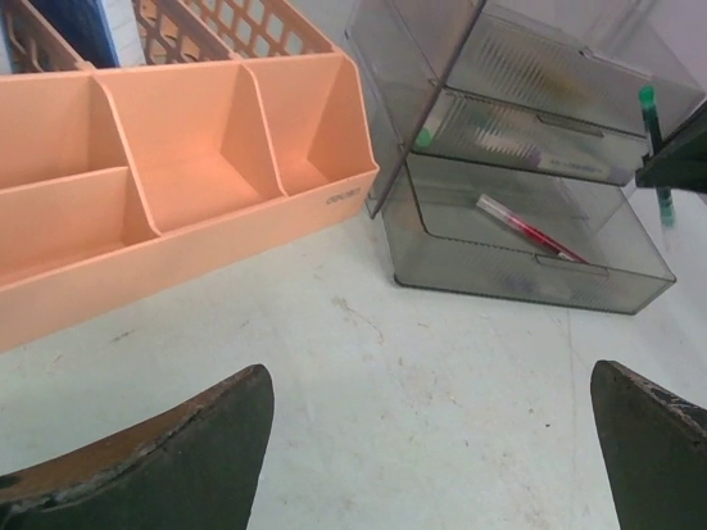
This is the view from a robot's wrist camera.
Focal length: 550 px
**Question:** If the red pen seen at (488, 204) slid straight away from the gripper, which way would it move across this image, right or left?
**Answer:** Right

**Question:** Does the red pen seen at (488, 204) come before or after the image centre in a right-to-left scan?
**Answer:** Before

